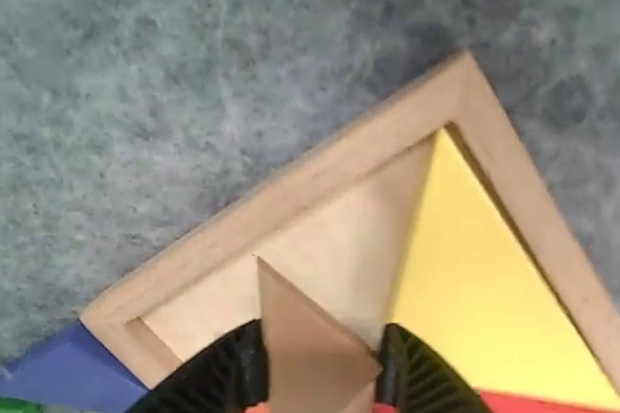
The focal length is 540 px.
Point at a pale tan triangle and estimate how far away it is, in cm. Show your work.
Position in the image: (324, 365)
Endpoints: (269, 361), (370, 352)
Span in the image = √((370 - 269)² + (361 - 352)²) = 101 px
Actual span ≈ 2.4 cm
Distance = focal length × actual span / span in the image = 540 × 2.4 / 101 = 12.8 cm
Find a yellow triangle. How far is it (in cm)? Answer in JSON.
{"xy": [471, 296], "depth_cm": 14.7}
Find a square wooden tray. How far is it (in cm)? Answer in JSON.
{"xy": [329, 220], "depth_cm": 14.2}
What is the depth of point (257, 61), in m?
0.126
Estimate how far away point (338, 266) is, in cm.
14.9
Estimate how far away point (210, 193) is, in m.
0.142
